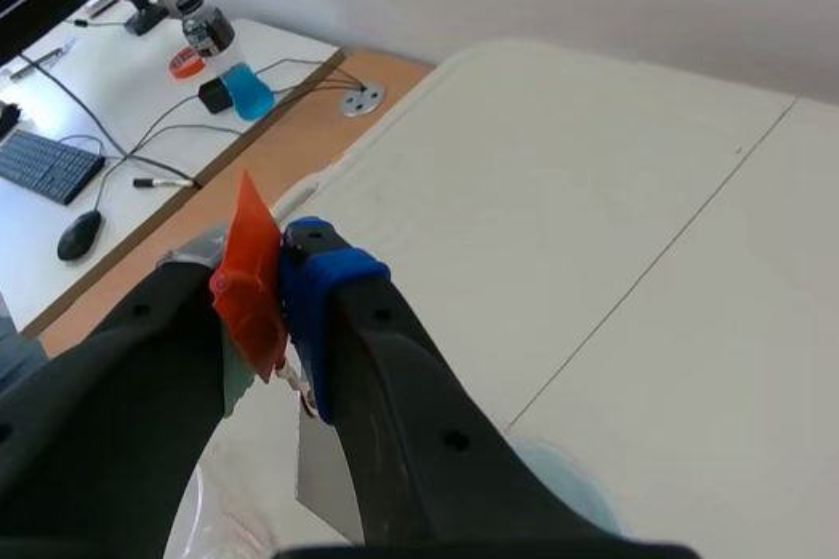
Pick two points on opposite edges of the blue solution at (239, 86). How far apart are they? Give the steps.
Physical span: about 9.2 cm
Opposite edges: (225, 72), (266, 113)
Span in the image = sqrt((266 - 225)^2 + (113 - 72)^2) = 58 px
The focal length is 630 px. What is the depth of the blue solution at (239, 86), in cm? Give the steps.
Depth = focal length * physical span / span in the image = 630 * 9.2 / 58 = 99.9 cm
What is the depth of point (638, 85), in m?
0.467
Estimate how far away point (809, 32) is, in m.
0.503
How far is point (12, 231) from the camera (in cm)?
114.5
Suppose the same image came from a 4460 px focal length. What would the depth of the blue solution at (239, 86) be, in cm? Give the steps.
Depth = focal length * physical span / span in the image = 4460 * 9.2 / 58 = 707.4 cm
